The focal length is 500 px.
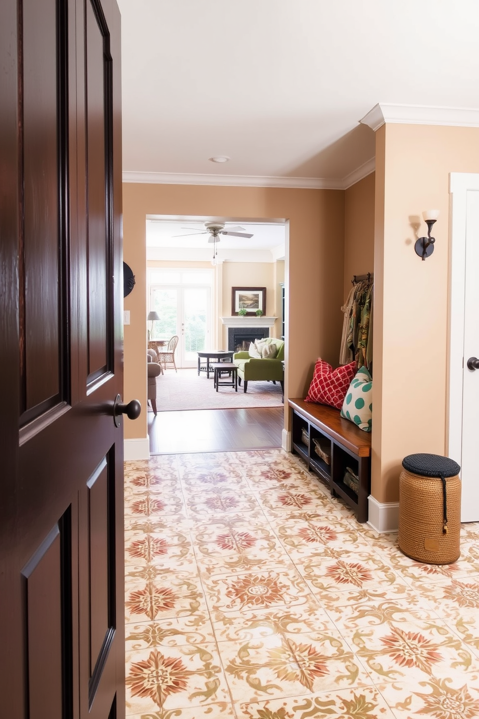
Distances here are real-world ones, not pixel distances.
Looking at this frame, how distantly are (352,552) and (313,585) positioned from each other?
1.45ft

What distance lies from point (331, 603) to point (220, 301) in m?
9.38

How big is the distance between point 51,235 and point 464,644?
7.07 feet

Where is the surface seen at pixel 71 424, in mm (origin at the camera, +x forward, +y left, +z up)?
(801, 270, -104)

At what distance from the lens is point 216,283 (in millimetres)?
11258

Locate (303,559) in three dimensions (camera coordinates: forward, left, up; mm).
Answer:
(2678, -346, -1073)

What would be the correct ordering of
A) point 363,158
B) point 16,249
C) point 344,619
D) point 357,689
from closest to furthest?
point 16,249
point 357,689
point 344,619
point 363,158

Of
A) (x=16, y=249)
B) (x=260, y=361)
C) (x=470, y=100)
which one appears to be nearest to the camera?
(x=16, y=249)

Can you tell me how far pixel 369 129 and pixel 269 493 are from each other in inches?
102

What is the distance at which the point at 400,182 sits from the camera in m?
2.89

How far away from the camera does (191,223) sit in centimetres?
789

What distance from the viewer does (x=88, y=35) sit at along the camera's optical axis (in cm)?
96

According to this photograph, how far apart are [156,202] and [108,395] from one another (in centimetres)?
357

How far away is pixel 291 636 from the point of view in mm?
2025

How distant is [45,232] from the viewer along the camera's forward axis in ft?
2.21

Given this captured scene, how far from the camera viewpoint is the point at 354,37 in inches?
84.2

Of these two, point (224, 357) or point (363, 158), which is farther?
point (224, 357)

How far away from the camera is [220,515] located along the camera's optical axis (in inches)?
129

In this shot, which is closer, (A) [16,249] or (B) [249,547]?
(A) [16,249]

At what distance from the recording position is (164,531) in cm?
303

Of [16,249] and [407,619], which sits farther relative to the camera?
[407,619]

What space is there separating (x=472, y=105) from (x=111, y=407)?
282cm

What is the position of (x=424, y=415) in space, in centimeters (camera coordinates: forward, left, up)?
(302, -112, -34)
